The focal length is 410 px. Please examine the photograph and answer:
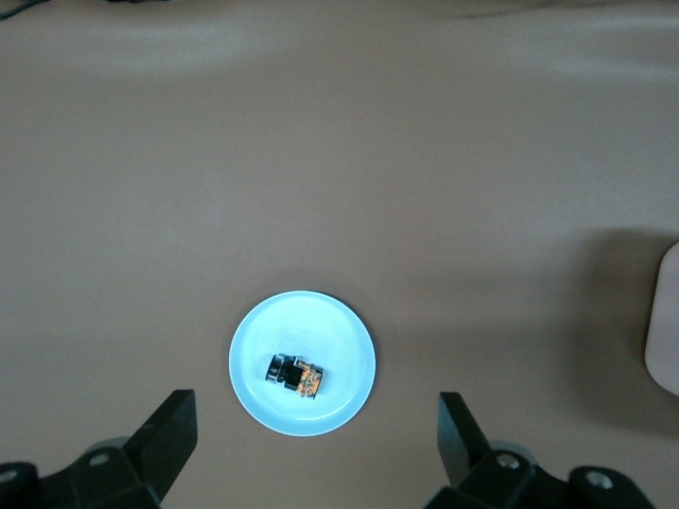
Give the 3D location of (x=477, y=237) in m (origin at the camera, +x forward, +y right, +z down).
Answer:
(0.523, 0.172, -0.028)

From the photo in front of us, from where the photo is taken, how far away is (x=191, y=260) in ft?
1.765

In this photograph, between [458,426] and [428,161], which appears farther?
[428,161]

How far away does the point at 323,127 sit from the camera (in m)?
0.528

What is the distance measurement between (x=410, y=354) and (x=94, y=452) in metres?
0.456

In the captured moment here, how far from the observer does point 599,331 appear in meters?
0.520

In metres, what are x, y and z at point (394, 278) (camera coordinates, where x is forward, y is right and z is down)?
(0.529, 0.066, 0.025)

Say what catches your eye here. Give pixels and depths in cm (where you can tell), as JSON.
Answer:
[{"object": "white box", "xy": [667, 330]}, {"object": "blue plate", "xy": [340, 339], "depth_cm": 52.9}, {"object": "orange switch", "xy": [295, 375], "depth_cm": 50.6}]

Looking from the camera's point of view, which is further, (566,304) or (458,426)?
(566,304)

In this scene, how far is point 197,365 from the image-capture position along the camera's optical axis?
0.541 metres

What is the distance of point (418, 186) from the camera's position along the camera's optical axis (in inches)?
20.66

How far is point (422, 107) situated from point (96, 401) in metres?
0.579

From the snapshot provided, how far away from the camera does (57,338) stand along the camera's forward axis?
1.792 feet

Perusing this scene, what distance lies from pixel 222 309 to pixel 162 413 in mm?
420

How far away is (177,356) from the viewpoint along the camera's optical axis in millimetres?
541

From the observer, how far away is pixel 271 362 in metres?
0.534

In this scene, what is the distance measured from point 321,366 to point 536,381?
0.276m

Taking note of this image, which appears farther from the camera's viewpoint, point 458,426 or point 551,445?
point 551,445
